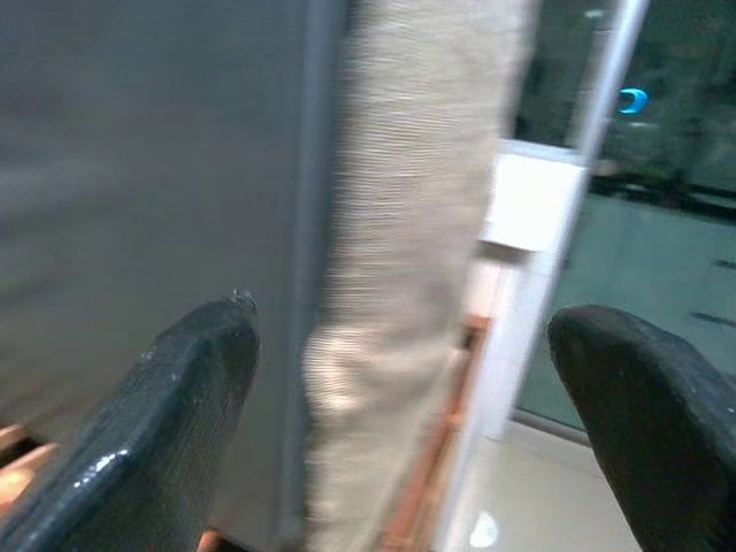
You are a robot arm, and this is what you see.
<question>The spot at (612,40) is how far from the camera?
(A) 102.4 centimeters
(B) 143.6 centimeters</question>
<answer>(A) 102.4 centimeters</answer>
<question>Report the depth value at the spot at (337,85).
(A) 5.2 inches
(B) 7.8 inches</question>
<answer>(B) 7.8 inches</answer>
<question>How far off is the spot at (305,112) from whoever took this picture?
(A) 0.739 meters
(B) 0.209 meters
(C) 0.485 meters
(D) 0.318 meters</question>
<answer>(B) 0.209 meters</answer>
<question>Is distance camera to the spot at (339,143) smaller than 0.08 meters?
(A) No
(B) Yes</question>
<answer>(A) No</answer>
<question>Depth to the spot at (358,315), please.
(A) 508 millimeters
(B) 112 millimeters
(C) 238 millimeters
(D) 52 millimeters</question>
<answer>(C) 238 millimeters</answer>
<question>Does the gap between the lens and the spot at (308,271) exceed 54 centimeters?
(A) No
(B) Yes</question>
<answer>(A) No</answer>
